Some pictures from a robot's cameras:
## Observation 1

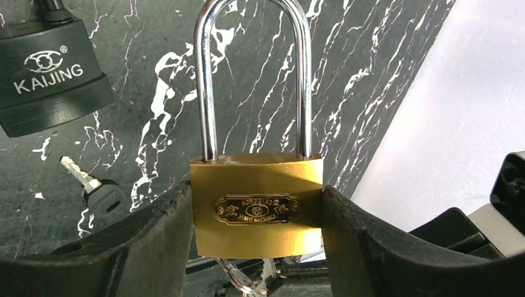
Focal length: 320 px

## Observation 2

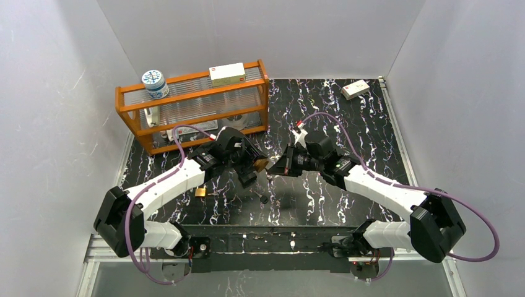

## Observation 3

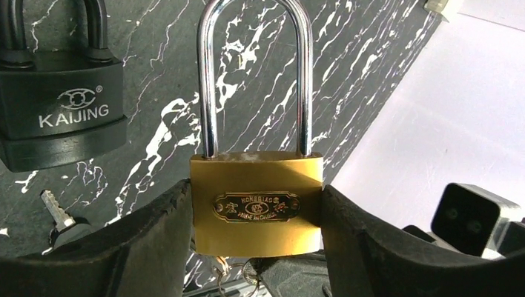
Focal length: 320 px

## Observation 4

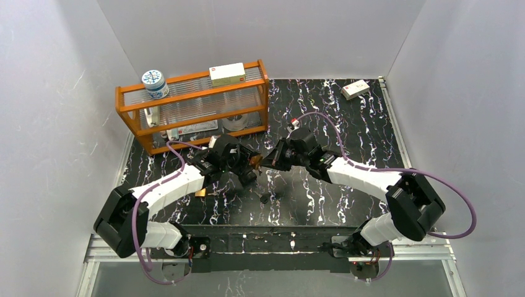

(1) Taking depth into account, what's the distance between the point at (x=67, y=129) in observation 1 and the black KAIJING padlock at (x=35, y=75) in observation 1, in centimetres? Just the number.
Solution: 5.6
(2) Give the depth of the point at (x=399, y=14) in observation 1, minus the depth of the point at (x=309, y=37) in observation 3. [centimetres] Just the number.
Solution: 33.3
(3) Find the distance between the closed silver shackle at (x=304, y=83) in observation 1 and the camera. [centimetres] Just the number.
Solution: 13.4
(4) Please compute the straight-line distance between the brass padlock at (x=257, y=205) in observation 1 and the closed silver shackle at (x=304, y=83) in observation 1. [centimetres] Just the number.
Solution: 5.5
